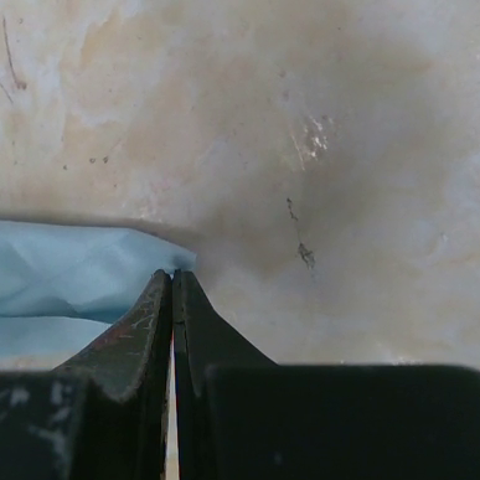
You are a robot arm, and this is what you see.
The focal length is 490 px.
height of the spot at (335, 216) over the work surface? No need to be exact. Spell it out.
Zero centimetres.
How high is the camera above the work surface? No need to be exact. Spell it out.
Fourteen centimetres.
